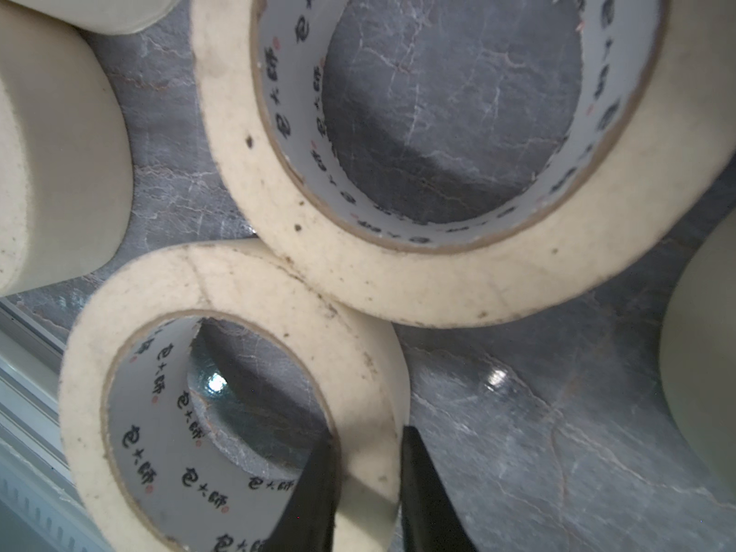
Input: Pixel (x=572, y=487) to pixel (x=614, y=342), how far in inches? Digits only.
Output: 2.2
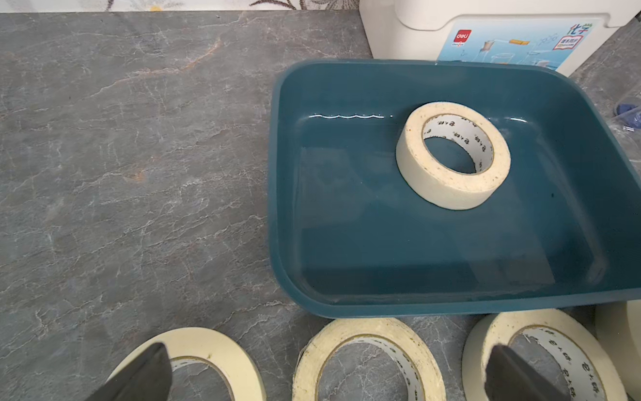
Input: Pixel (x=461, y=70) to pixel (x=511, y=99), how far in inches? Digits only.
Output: 3.7
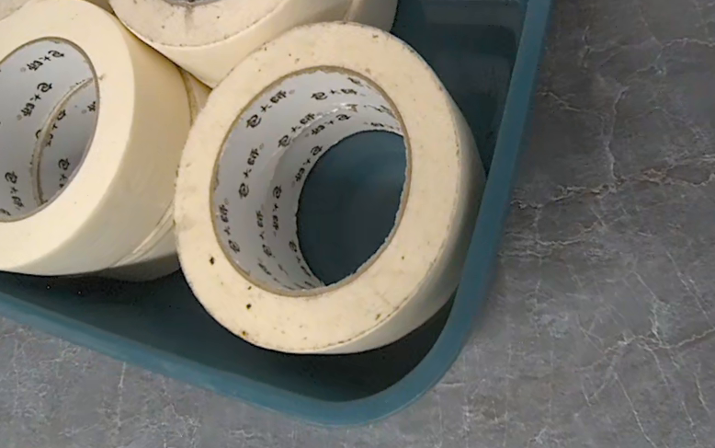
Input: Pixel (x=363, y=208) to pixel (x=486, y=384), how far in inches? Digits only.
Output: 3.7
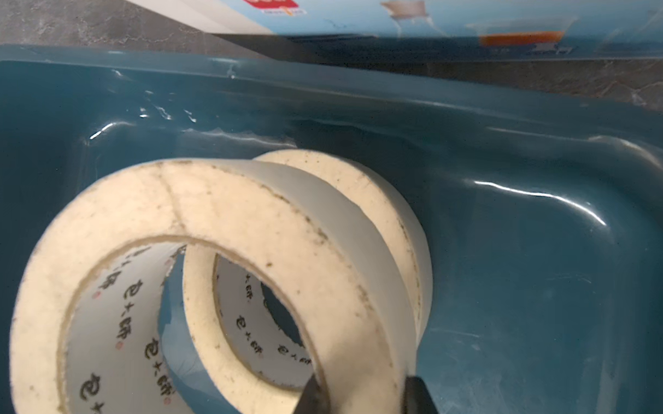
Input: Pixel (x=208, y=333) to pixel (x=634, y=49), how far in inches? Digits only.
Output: 7.9
